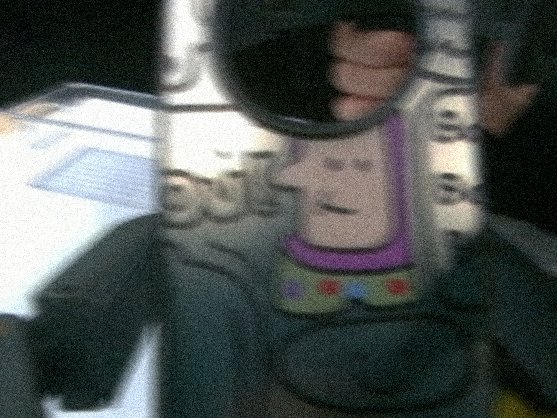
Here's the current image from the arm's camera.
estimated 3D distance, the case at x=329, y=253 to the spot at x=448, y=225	2.6 cm
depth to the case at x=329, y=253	7.9 cm
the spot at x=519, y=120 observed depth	24.1 cm
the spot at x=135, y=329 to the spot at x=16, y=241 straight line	27.9 cm
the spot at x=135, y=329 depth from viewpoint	7.7 cm
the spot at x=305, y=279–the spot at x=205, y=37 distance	5.7 cm
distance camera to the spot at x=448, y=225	8.0 cm
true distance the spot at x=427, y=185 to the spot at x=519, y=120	20.9 cm
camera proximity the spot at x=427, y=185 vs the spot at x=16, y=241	the spot at x=427, y=185
